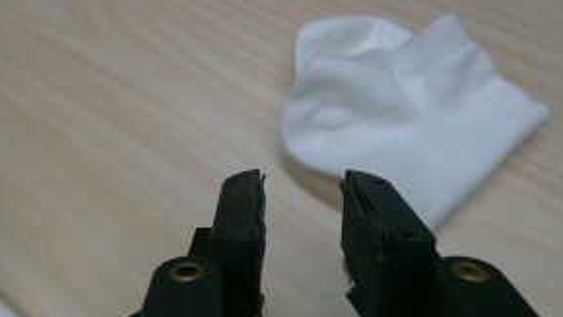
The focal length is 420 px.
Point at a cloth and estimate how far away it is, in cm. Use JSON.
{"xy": [404, 111], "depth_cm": 16.7}
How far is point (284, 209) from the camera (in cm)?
16.9
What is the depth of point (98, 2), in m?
0.230
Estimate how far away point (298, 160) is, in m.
0.170
